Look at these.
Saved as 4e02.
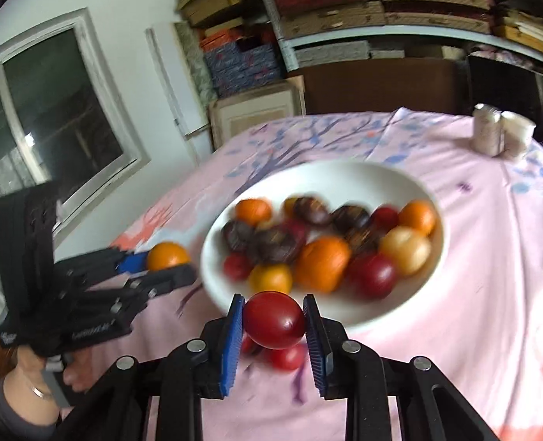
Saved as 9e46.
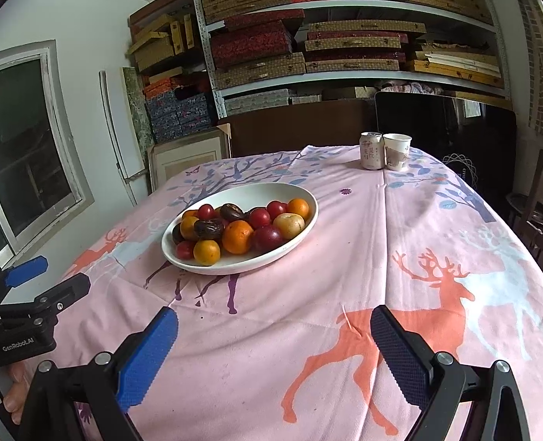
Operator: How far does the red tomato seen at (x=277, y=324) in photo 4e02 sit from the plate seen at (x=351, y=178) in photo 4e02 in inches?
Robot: 10.0
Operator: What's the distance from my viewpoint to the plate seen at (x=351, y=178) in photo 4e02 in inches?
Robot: 12.1
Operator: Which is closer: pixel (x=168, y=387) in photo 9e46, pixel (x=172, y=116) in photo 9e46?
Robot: pixel (x=168, y=387) in photo 9e46
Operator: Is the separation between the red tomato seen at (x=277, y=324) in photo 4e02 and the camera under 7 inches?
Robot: Yep.
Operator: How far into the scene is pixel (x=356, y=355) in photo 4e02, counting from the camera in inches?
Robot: 2.6
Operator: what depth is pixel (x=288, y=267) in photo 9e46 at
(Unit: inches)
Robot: 11.9
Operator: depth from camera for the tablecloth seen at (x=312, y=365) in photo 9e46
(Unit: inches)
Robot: 7.0
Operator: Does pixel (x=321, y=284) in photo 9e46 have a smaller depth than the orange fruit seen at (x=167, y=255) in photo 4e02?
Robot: Nope.
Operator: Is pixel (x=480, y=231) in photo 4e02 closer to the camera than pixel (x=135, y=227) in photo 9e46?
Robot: Yep.
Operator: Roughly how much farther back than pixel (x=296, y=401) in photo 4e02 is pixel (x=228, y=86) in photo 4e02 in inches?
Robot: 51.6
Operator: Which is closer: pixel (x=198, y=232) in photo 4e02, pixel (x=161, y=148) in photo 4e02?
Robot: pixel (x=198, y=232) in photo 4e02
